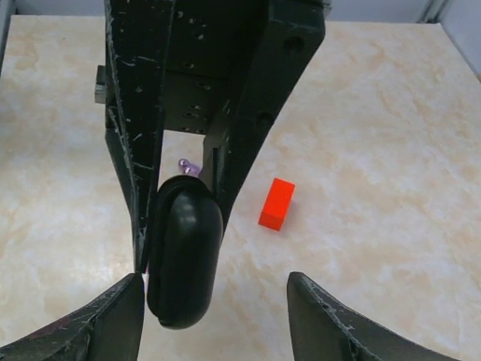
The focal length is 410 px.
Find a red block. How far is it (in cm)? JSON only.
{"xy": [276, 203], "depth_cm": 42.9}
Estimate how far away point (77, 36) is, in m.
0.568
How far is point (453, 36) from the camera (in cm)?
71.7
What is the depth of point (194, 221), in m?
0.157
